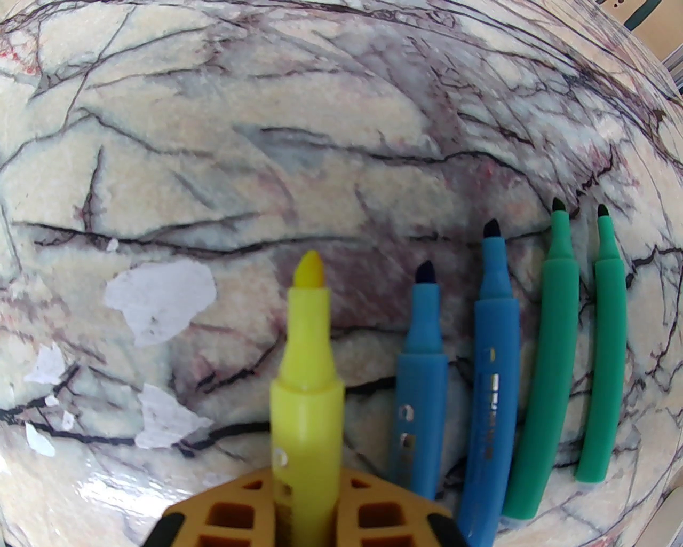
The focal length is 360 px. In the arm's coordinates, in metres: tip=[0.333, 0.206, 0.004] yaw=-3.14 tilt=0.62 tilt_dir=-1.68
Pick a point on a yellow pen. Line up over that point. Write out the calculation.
Yellow pen: at (306, 368)
Going straight down, the gripper lands at: (315, 455)
Offset right in the picture ≈ -0.005 m
Offset up in the picture ≈ 0.028 m
Picture right, in the arm's axes = (cos(yaw), sin(yaw)) = (cos(-3.14), sin(-3.14)) = (-1.000, -0.002)
Picture up, in the arm's axes = (-sin(yaw), cos(yaw)) = (0.002, -1.000)
Move = offset right × picture right + offset up × picture up = -0.005 × (-1.000, -0.002) + 0.028 × (0.002, -1.000) = (0.005, -0.028) m
New position = tip + move = (0.333, 0.206) + (0.005, -0.028) = (0.338, 0.178) m
Length of the move = √(0.005² + (-0.028)²) = 0.028 m
Lined up before moving (within 0.02 m)? 0.028 ≥ 0.02, so no
